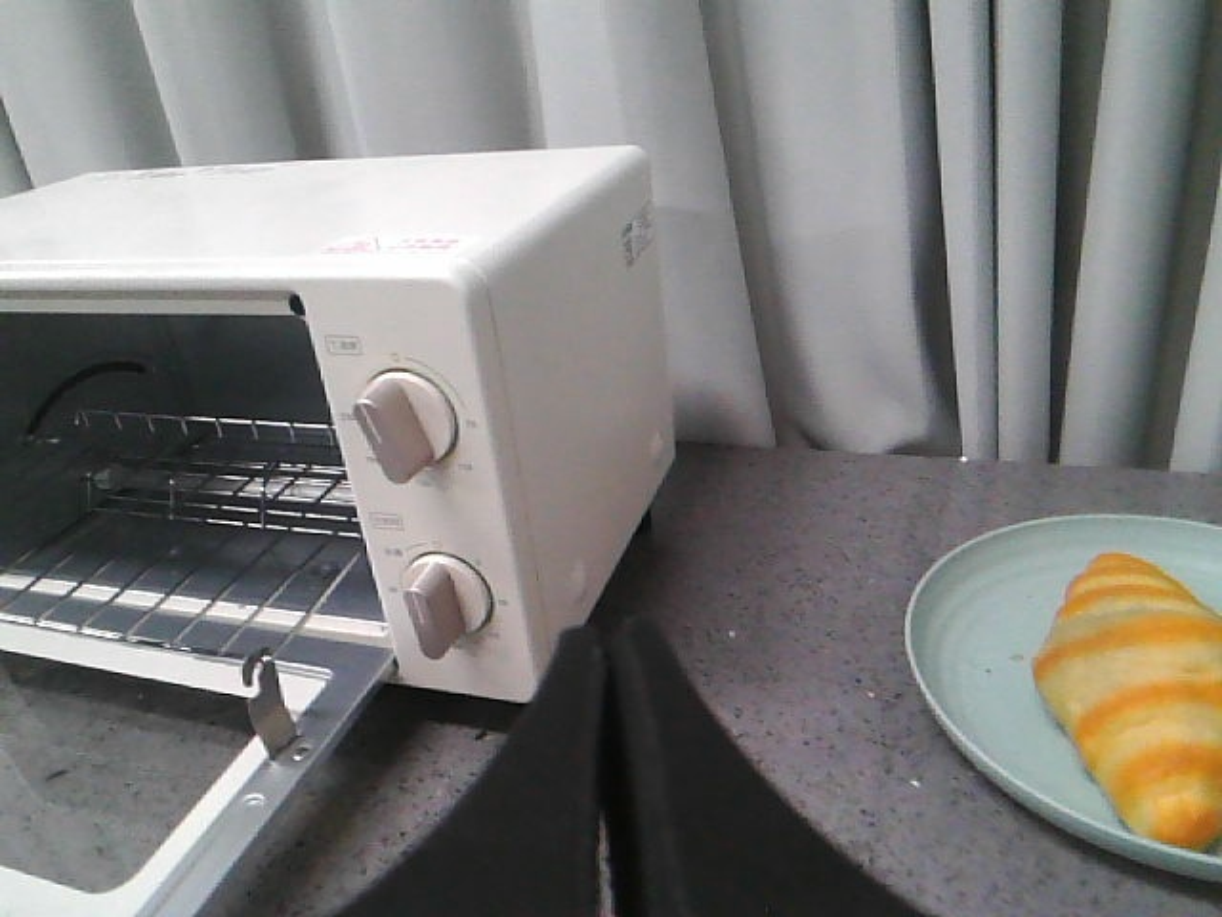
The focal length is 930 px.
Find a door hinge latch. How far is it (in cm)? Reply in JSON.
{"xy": [272, 703], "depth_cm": 34.8}
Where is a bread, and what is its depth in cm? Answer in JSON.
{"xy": [1131, 692], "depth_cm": 33.0}
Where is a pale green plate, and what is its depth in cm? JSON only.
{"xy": [974, 640], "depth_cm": 41.7}
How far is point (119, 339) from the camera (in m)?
0.563
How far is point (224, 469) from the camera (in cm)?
57.0
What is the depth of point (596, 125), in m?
0.549
